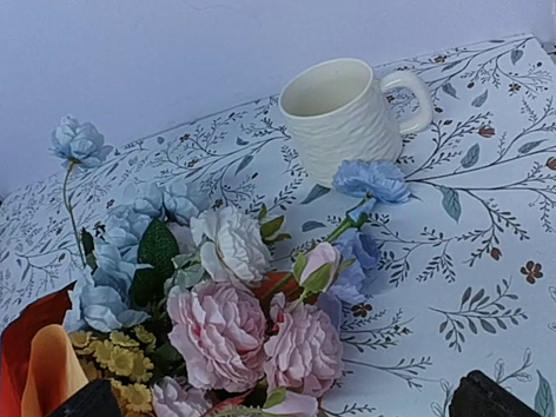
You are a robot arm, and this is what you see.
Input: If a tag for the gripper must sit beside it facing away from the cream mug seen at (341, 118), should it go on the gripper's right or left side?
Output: Left
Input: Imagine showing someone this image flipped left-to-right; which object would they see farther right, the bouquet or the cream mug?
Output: The bouquet
